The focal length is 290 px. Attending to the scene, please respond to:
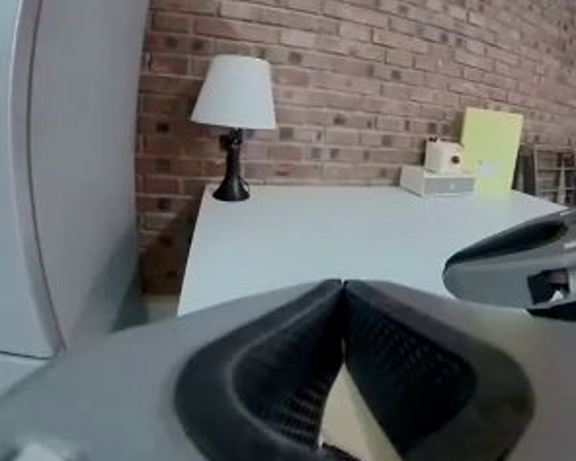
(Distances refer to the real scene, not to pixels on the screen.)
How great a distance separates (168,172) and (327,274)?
582 mm

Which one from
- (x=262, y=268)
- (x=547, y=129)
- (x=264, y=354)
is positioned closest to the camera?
(x=264, y=354)

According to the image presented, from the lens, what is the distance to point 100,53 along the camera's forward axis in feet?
1.331

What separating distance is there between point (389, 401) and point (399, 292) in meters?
0.037

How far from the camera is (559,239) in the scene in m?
0.134

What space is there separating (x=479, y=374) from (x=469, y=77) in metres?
1.230

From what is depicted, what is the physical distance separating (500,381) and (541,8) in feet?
5.732

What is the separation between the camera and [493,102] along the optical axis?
3.164ft

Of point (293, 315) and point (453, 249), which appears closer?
point (293, 315)

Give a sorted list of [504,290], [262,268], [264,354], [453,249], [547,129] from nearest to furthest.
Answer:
1. [264,354]
2. [504,290]
3. [262,268]
4. [453,249]
5. [547,129]

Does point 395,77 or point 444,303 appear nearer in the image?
point 444,303

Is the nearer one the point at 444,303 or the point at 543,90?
the point at 444,303

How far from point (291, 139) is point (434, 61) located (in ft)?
1.976

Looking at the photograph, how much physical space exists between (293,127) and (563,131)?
1536mm

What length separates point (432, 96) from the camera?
0.899 meters

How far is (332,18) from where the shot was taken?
2.389 feet

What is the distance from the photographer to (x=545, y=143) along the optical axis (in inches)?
44.66

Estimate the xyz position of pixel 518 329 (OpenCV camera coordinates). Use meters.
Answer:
(0.059, 0.031, 0.067)

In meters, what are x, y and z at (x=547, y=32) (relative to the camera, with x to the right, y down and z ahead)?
(1.278, -0.902, 0.875)

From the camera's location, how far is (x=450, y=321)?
7.8 cm

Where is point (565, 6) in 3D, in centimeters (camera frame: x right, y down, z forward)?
(147.8, -110.0, 83.2)

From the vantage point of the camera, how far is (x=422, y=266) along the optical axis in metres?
0.527

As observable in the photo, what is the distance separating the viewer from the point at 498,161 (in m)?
0.919
